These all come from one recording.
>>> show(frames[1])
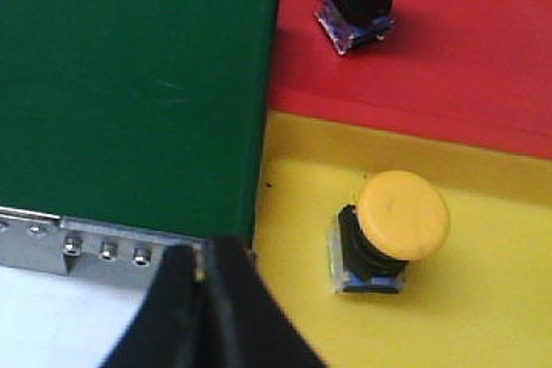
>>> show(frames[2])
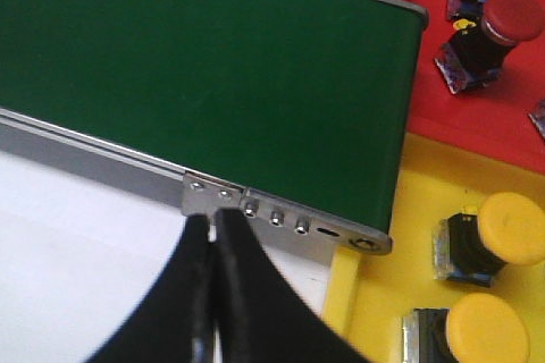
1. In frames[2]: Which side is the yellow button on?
right
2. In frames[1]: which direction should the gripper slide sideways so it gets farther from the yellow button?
left
